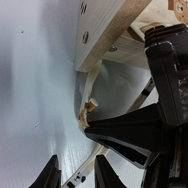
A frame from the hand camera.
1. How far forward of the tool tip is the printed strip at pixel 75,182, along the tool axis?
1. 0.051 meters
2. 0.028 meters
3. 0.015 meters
3
